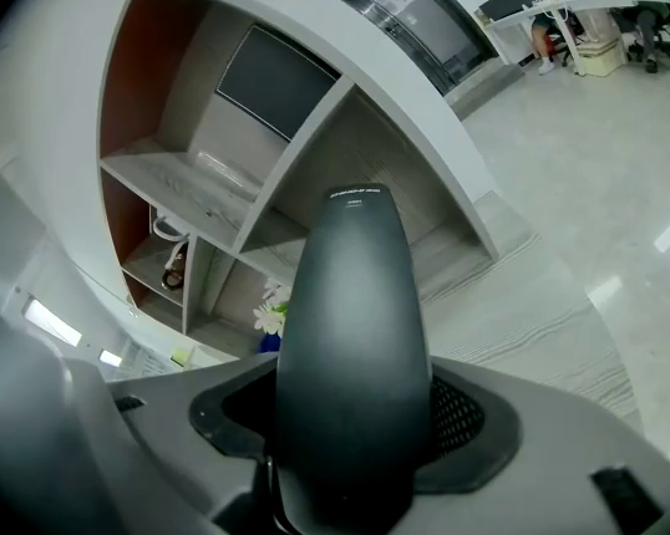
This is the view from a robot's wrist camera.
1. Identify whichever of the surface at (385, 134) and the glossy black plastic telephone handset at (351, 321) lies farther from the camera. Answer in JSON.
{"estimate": "surface at (385, 134)"}
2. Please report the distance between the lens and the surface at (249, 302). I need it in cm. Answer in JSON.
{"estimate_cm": 61.9}
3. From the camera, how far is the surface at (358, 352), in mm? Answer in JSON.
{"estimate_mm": 68}
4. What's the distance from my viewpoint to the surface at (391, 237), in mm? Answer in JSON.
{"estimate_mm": 97}
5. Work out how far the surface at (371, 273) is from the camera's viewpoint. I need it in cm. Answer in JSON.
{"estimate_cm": 8.5}
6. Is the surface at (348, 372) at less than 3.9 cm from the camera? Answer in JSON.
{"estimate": false}
